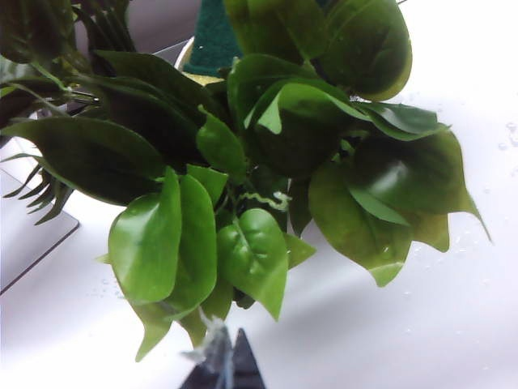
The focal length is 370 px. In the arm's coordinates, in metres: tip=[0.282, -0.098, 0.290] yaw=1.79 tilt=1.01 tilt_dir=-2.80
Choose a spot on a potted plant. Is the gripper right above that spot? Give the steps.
Potted plant: pixel (267, 138)
Going straight down, the gripper lands at: (309, 378)
Offset right in the picture ≈ 0.003 m
Offset up in the picture ≈ 0.086 m
Picture right, in the arm's axes = (cos(yaw), sin(yaw)) = (cos(1.79), sin(1.79)) = (-0.217, 0.976)
Picture up, in the arm's axes = (-sin(yaw), cos(yaw)) = (-0.976, -0.217)
Move = offset right × picture right + offset up × picture up = 0.003 × (-0.217, 0.976) + 0.086 × (-0.976, -0.217) = (-0.085, -0.016) m
New position = tip + move = (0.282, -0.098) + (-0.085, -0.016) = (0.197, -0.114) m
Distance to move = √((-0.085)² + (-0.016)²) = 0.086 m
Lined up (within 0.02 m)? 0.086 ≥ 0.02, so no
